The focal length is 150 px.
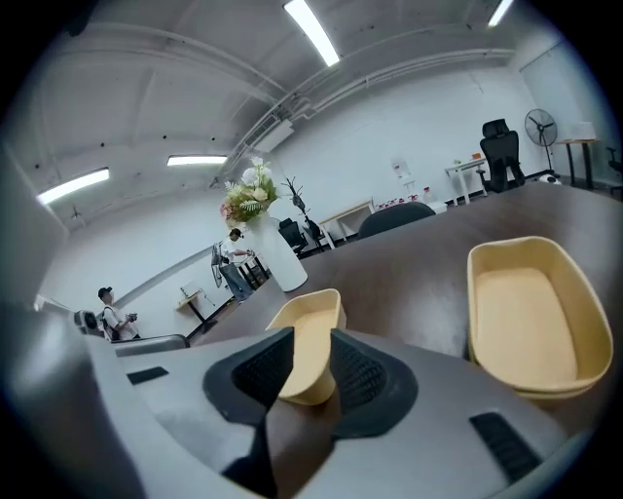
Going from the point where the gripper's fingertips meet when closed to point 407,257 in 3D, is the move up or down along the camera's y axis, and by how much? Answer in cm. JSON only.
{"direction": "up", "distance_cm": 5.0}

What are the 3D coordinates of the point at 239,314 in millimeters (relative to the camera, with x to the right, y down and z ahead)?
(-233, 190, 439)

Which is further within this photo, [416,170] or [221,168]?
[221,168]

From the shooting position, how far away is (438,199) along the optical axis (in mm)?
2118

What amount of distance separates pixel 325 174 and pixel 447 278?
3262 mm

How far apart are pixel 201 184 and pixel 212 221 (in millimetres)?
1050

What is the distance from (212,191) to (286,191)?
2.14 m

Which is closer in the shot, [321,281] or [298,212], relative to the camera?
[321,281]

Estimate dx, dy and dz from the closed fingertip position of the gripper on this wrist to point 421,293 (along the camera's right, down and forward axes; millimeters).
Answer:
(166, 1, 74)

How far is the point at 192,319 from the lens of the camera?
2.53 metres

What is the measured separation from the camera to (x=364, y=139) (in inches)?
90.36

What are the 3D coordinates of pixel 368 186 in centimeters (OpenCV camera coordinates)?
(113.5, -137.9, 264.9)

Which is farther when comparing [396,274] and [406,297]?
[396,274]

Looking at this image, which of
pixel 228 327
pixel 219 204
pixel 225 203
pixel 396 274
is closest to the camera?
pixel 396 274

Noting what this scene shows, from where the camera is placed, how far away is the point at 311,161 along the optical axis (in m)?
2.89

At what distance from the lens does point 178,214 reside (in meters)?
2.75

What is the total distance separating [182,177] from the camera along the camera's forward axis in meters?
2.49

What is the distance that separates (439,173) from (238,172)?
472.9 centimetres

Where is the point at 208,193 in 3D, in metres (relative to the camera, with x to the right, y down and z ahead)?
(-2.786, -1.718, 3.376)

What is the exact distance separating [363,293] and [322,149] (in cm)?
336.0

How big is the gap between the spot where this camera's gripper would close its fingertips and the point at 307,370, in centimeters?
9.8

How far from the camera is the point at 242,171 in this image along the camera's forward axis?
11.538 feet

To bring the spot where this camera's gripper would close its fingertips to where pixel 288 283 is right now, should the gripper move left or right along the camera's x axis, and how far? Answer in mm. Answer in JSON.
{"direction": "left", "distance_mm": 56}

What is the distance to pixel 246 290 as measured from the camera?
2.67 meters

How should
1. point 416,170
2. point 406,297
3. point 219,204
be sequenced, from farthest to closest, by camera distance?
point 219,204 → point 416,170 → point 406,297

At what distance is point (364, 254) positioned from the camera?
39.7cm

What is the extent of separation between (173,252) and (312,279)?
374.2 cm
